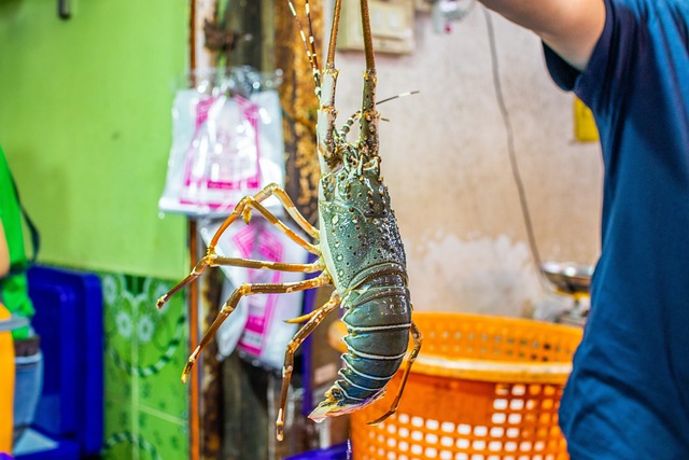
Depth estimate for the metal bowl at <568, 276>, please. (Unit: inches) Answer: 94.4 in
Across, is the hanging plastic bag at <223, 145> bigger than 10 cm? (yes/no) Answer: yes
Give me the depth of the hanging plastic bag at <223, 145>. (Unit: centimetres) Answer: 196.0 cm
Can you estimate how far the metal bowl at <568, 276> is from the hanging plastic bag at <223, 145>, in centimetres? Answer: 89.1 cm
